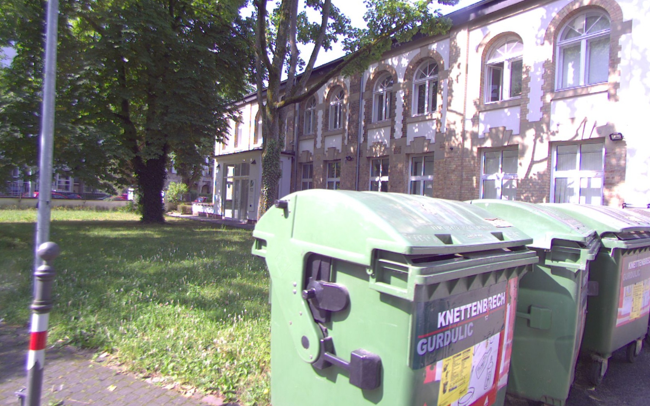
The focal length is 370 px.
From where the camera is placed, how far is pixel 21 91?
49.2 feet

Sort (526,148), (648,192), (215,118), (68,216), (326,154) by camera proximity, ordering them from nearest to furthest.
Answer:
(648,192), (526,148), (215,118), (326,154), (68,216)

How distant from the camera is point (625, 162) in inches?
387

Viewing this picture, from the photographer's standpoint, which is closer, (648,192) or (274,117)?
(648,192)

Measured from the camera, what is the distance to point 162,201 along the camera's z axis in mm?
15820

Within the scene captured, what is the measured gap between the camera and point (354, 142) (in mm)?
17551

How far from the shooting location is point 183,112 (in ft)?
45.1

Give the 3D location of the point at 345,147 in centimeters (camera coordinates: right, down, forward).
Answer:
(98, -257, 1806)

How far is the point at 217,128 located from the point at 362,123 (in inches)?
254

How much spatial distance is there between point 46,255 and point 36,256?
276 mm

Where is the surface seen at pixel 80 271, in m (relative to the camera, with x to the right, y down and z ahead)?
(-4.13, 1.10, 6.21)

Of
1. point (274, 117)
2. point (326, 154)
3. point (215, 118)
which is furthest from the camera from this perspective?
point (326, 154)

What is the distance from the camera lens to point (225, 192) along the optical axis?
23472mm

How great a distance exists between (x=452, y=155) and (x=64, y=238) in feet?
41.2

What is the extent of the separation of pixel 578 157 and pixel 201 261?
11.0 m

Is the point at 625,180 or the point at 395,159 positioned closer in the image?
the point at 625,180

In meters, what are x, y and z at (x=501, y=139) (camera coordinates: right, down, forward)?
(5.66, -1.97, 12.14)

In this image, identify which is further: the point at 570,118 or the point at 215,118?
the point at 215,118

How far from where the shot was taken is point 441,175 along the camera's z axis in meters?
13.9

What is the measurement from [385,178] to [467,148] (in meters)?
6.17

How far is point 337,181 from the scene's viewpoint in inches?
750

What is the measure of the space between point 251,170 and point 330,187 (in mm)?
5329

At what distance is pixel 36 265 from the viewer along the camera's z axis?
6583mm
